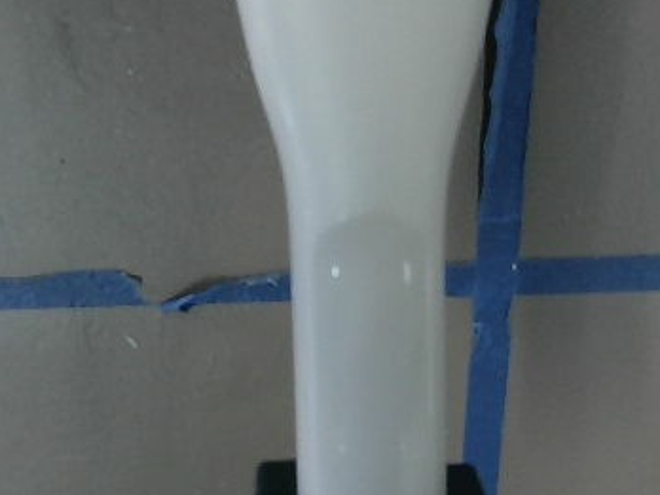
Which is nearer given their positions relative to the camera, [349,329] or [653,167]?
[349,329]

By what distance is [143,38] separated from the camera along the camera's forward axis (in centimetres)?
17.8

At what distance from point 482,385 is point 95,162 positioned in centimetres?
10.9

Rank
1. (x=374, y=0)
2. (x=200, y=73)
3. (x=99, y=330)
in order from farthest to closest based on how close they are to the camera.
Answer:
1. (x=99, y=330)
2. (x=200, y=73)
3. (x=374, y=0)

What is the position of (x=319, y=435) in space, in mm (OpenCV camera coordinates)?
(-2, 27, 128)

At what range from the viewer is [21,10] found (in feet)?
0.571

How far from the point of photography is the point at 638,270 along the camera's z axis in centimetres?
20.8

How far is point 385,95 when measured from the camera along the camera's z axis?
0.115m

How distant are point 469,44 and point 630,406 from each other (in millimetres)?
140

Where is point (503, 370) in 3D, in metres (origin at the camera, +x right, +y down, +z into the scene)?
(0.043, 0.030, 0.220)

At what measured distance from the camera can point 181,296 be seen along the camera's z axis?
0.679 ft

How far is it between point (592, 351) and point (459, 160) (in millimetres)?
63

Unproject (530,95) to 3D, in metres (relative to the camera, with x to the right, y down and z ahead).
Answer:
(0.043, -0.032, 0.186)

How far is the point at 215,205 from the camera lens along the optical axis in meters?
0.197

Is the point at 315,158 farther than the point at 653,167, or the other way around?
the point at 653,167

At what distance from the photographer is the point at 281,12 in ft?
0.374

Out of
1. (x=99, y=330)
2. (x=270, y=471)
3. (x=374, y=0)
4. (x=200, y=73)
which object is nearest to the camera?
(x=374, y=0)

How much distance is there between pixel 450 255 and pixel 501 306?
0.063 feet

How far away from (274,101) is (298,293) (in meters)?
0.028

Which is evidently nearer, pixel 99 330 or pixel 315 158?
pixel 315 158

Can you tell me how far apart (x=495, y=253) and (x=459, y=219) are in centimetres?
1.3

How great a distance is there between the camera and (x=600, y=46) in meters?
0.181

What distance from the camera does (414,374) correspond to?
0.125 m
